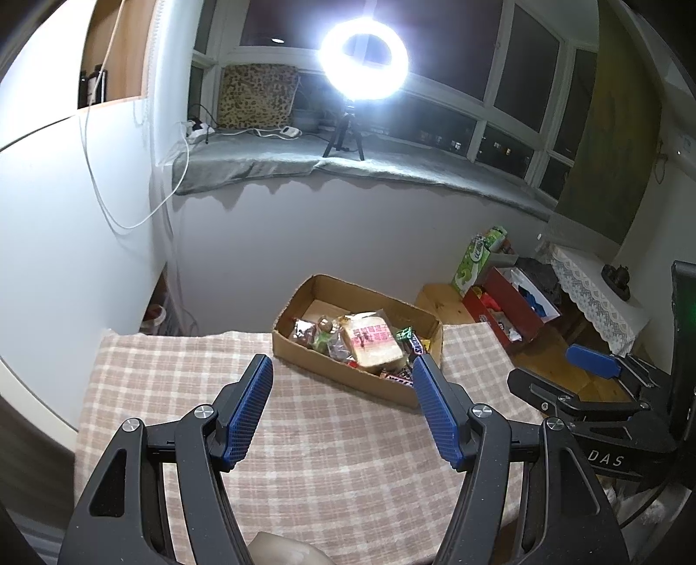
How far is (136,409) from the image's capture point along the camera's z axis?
28.2cm

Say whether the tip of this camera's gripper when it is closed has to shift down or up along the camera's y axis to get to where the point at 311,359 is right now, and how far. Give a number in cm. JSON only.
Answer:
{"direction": "down", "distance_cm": 6.7}

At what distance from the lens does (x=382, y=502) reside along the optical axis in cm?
26.3

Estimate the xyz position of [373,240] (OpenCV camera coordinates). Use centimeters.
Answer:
(10.0, -16.1, 87.1)

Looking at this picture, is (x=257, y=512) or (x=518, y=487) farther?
(x=518, y=487)

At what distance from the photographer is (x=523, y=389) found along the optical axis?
0.414ft

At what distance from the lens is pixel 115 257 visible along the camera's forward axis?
1.358 ft

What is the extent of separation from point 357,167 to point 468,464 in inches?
29.22

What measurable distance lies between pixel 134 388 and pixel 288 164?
2.037 feet

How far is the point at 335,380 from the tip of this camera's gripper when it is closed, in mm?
291

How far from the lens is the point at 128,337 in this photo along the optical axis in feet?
1.192

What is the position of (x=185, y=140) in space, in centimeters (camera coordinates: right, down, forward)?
(-53.6, -50.5, 68.9)

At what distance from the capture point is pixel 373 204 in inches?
30.83

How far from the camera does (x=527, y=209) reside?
0.914 meters

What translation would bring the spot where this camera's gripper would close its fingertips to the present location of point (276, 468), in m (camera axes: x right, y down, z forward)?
(-0.086, 0.197, 0.151)

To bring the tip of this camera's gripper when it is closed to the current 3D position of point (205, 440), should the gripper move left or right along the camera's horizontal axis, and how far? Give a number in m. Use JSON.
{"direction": "left", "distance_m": 0.043}

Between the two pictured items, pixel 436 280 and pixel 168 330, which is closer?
pixel 168 330

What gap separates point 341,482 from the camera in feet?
0.921

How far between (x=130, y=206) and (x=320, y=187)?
1.677ft

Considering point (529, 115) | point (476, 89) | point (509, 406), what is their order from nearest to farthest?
point (509, 406) → point (476, 89) → point (529, 115)

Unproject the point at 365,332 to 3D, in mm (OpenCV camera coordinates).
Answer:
(36, 70, 434)

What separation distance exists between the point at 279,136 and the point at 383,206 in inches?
19.70

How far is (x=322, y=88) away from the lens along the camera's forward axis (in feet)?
3.438

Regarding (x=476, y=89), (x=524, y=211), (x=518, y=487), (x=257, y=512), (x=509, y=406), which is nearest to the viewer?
(x=257, y=512)

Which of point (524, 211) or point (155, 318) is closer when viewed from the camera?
point (155, 318)

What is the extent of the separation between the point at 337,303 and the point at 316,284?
5.6cm

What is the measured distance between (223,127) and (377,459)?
4.427ft
